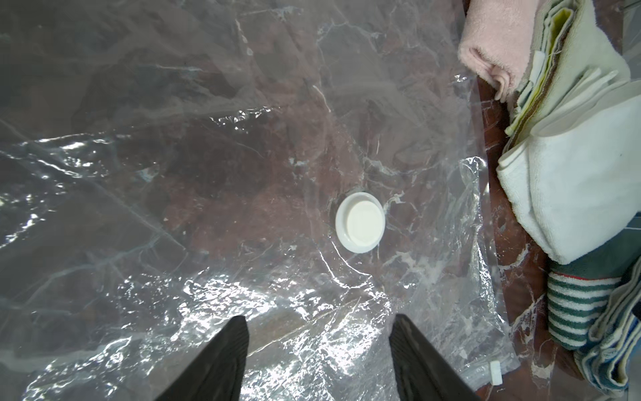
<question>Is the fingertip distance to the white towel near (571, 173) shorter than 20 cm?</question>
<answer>No.</answer>
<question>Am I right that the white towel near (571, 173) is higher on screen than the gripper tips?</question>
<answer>Yes.</answer>
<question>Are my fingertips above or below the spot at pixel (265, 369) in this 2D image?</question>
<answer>Above.</answer>
